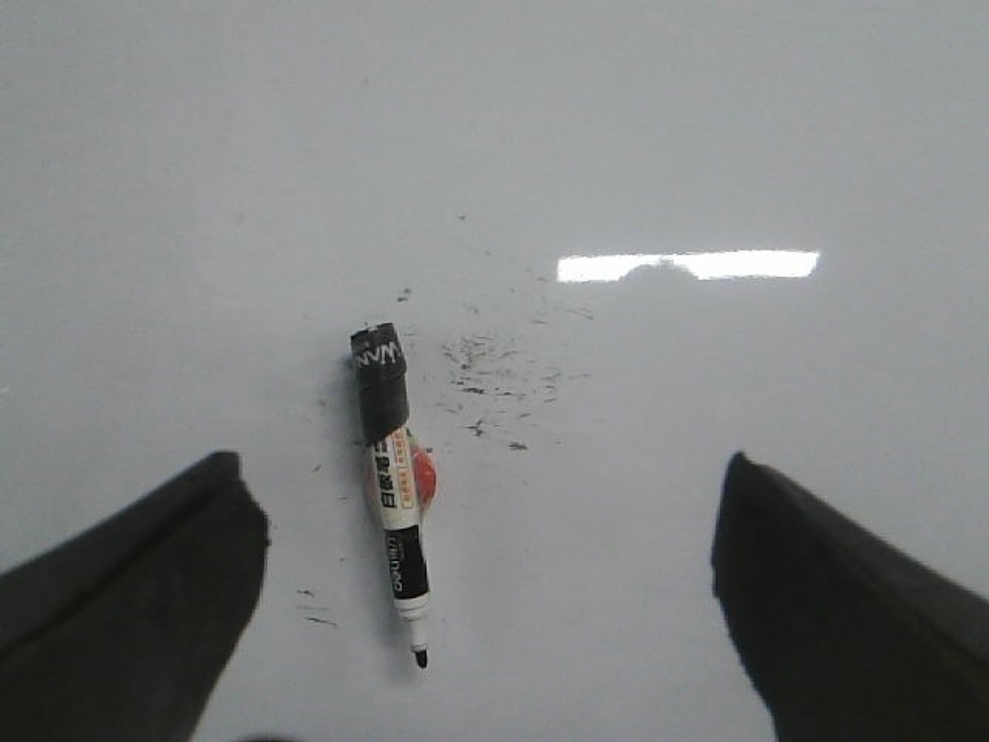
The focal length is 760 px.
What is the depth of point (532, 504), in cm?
33.1
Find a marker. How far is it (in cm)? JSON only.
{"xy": [379, 359], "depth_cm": 29.8}
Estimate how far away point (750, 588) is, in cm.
10.3
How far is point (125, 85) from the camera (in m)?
0.322
